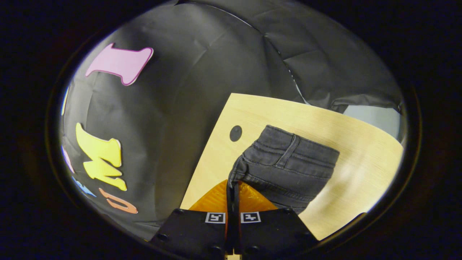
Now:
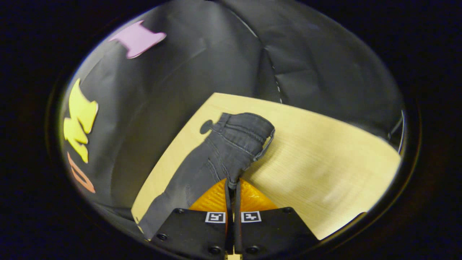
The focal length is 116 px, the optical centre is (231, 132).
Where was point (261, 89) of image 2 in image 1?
[274, 77]
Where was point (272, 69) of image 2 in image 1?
[279, 55]
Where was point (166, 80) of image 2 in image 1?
[178, 95]
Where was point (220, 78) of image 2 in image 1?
[231, 77]
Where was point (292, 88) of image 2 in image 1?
[302, 70]
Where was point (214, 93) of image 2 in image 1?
[231, 94]
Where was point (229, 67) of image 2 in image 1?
[236, 64]
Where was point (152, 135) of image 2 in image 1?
[185, 150]
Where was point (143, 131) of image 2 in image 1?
[174, 150]
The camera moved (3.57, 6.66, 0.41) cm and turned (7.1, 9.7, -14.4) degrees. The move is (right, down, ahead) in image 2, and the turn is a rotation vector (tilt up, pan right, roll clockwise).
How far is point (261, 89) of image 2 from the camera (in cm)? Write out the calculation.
In image 1: (274, 77)
Lens distortion: too large to triangulate
Depth ≈ 58.3 cm
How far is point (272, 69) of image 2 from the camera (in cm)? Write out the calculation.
In image 1: (279, 55)
Lens distortion: too large to triangulate
Depth ≈ 55.7 cm
